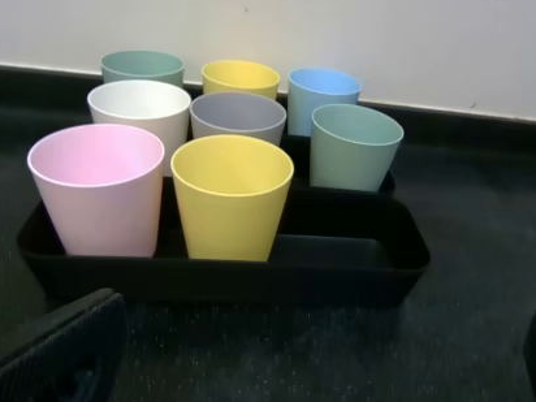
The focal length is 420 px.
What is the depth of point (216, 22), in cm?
48.6
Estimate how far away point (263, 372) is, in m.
0.252
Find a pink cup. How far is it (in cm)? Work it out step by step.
Pixel: (95, 161)
Opposite edges: (96, 125), (96, 254)
Span in the image = 254 − 125 = 129 px
Physical span ≈ 8.5 cm
Distance = focal length × physical span / span in the image = 420 × 8.5 / 129 = 27.7 cm
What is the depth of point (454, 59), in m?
0.537
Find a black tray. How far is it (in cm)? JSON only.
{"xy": [379, 253], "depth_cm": 35.9}
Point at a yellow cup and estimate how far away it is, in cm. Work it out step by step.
Pixel: (230, 168)
Opposite edges: (228, 259), (233, 136)
Span in the image = √((233 − 228)² + (259 − 136)²) = 123 px
Physical span ≈ 8.8 cm
Distance = focal length × physical span / span in the image = 420 × 8.8 / 123 = 30.0 cm
